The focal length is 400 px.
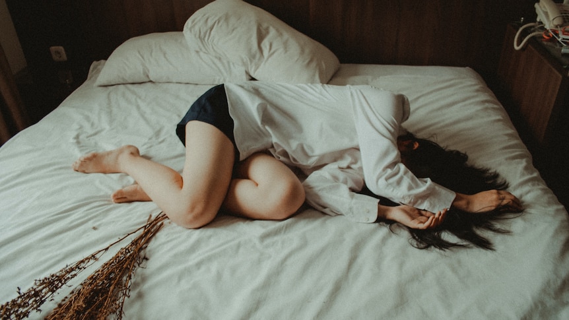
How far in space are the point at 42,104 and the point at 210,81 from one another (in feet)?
3.67

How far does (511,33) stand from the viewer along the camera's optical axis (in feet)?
6.44

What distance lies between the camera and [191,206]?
1.10 metres

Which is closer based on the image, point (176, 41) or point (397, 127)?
point (397, 127)

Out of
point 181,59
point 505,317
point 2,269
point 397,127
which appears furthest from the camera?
point 181,59

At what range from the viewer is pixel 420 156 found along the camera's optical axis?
4.21 feet

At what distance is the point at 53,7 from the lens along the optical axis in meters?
2.25

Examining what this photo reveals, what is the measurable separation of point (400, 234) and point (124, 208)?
80cm

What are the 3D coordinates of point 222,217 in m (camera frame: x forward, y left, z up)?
(1.19, 0.18, -0.17)

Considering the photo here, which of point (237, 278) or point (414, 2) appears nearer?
point (237, 278)

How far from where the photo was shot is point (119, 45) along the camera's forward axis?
237 cm

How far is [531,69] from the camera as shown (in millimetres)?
1748

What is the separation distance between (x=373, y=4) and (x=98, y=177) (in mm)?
1564

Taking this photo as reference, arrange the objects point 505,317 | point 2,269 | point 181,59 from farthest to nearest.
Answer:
point 181,59 → point 2,269 → point 505,317

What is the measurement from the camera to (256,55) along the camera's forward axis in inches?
73.7

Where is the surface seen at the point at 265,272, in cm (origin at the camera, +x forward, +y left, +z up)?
(96, 5, -27)

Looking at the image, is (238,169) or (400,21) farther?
(400,21)

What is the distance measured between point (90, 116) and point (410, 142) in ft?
4.35

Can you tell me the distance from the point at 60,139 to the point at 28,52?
1.13 meters

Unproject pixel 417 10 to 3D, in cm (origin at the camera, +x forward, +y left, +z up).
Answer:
(206, -68, 76)

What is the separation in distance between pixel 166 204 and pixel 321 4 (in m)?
1.47

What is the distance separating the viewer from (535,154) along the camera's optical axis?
5.56 feet

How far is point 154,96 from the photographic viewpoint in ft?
6.23
